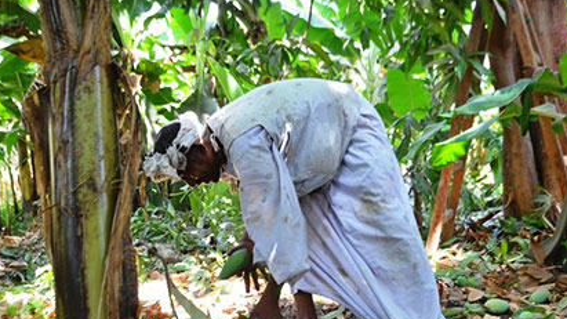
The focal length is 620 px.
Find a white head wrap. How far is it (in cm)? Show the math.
Location: (174, 149)
Endpoints: (153, 178), (196, 115)
Span in the image = √((196 - 153)² + (178 - 115)²) = 76 px
True span ≈ 26.2 cm
Depth = focal length × true span / span in the image = 620 × 26.2 / 76 = 213.7 cm
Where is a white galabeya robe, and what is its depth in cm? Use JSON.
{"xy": [334, 206], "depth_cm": 226.8}
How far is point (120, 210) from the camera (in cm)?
130.2
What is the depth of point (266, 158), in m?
2.052
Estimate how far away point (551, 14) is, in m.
3.402
